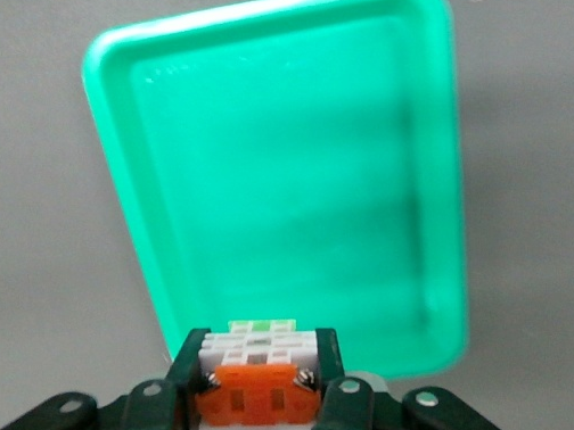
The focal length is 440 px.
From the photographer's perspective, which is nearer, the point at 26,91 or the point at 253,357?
the point at 253,357

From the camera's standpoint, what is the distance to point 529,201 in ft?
1.233

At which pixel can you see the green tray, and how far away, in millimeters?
(288, 190), 379 millimeters

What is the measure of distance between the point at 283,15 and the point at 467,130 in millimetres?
173

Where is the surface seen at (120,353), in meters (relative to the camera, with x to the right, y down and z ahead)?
(-0.169, 0.140, 0.450)

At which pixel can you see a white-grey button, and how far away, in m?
(254, 398), 0.122 m

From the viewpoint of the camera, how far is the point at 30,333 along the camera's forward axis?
0.446 metres

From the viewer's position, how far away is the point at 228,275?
1.350ft

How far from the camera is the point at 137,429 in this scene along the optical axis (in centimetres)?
9.6

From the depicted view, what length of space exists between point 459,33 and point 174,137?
239mm

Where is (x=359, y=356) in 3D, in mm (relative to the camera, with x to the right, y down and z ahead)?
(68, 134, 419)

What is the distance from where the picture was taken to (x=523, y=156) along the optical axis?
36.2 centimetres

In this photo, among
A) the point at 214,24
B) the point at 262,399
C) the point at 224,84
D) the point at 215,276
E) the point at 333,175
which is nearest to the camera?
the point at 262,399

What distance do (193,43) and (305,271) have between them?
216mm

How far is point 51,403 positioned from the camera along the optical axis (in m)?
0.110

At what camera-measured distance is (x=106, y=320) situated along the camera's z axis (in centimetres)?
43.6

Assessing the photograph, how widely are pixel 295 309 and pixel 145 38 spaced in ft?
0.878

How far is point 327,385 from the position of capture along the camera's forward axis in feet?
0.399

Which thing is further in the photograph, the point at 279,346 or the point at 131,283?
the point at 131,283
